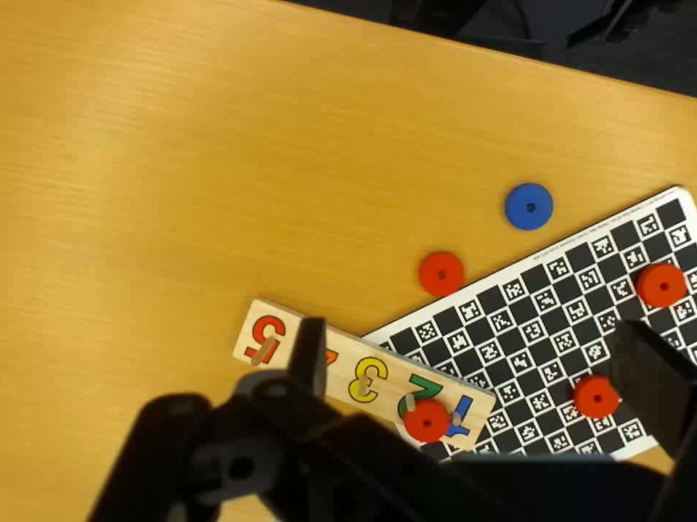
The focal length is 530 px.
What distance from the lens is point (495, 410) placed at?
451 mm

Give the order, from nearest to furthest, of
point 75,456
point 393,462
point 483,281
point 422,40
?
point 393,462 → point 422,40 → point 483,281 → point 75,456

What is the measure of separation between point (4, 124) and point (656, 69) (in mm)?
1363

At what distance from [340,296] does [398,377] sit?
0.082 m

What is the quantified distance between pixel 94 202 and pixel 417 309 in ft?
0.900

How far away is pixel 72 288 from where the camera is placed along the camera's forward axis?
446 millimetres

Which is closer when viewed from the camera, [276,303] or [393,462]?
[393,462]

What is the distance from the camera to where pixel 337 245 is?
43.5 cm

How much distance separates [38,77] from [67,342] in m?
0.212

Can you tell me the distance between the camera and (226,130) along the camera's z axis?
1.376 feet

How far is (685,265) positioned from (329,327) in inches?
11.69

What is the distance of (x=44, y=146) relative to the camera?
425 mm

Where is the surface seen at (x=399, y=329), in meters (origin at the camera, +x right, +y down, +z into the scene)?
(0.043, 0.057, 0.442)

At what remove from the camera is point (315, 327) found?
0.151 metres

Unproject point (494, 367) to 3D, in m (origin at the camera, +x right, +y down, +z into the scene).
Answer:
(0.123, 0.091, 0.445)

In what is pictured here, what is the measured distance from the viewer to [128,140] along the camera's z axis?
42.3cm

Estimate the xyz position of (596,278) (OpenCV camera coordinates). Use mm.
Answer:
(204, 15, 430)

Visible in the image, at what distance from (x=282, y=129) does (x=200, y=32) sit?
91mm

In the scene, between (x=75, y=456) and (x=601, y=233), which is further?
(x=75, y=456)

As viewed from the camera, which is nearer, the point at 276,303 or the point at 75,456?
the point at 276,303

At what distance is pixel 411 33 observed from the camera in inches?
15.88

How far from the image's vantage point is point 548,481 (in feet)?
0.291

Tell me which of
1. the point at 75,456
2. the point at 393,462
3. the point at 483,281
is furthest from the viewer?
the point at 75,456
